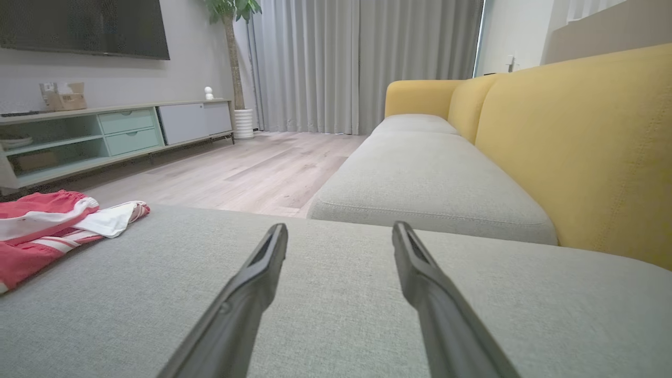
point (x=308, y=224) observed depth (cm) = 43.8
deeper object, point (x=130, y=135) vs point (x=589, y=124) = point (x=130, y=135)
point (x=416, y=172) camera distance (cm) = 73.1
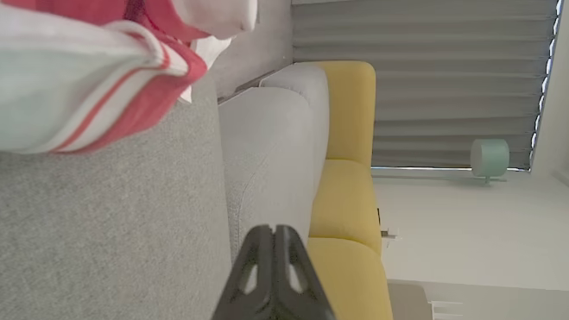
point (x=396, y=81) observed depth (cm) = 360.5
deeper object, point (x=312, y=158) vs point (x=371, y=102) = point (x=371, y=102)
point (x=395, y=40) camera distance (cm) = 352.3
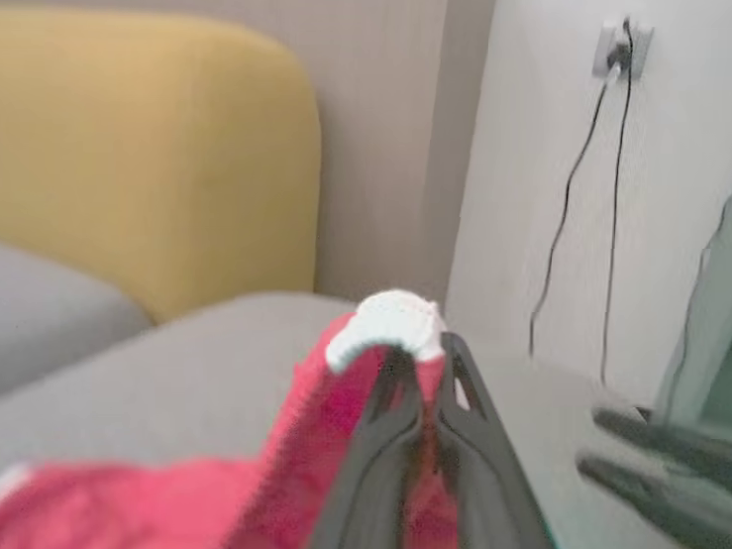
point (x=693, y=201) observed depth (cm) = 85.9
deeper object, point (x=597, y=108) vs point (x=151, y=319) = point (x=597, y=108)
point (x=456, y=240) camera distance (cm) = 110.6
